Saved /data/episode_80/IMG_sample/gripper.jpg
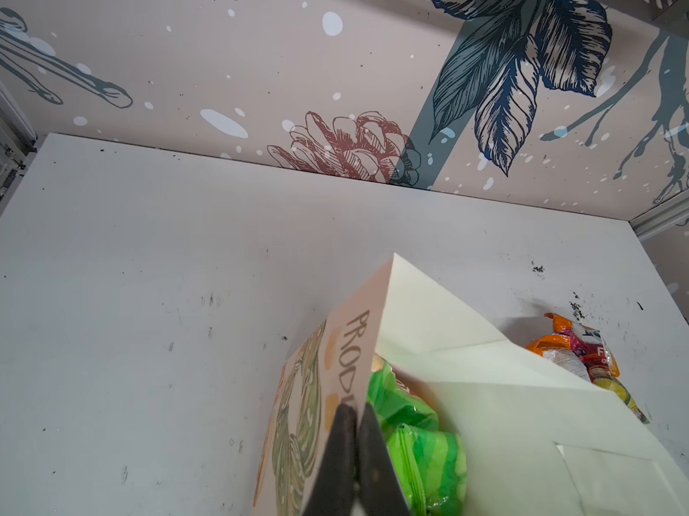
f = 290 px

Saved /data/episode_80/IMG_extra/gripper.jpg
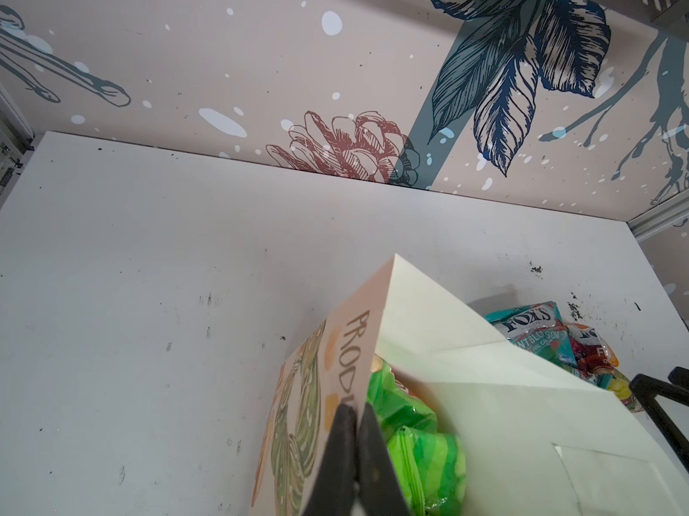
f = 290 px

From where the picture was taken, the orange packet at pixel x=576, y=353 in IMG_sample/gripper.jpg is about 404mm away.
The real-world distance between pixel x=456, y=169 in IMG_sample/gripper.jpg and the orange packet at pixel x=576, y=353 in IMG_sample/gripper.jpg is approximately 329mm.
